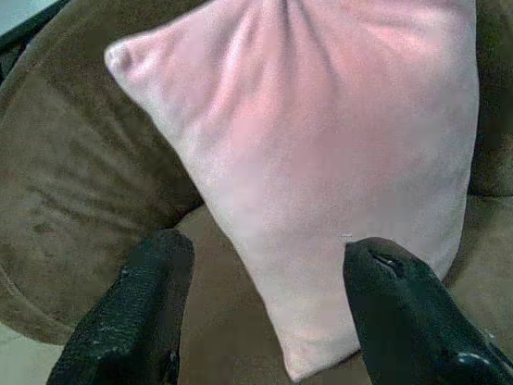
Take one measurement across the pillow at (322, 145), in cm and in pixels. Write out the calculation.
True size ~ 23.1 cm
Opposite edges: (211, 211), (474, 56)
Size in pixels = sqrt((474 - 211)**2 + (211 - 56)**2) = 305 px
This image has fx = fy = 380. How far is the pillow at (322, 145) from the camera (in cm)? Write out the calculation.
Distance from the camera = focal length * true size / size in pixels = 380 * 23.1 / 305 = 28.8 cm
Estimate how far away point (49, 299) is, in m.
0.560
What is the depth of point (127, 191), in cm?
64.8
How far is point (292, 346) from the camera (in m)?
0.429
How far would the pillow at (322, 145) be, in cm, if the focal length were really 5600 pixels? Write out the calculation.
Distance from the camera = focal length * true size / size in pixels = 5600 * 23.1 / 305 = 424.1 cm
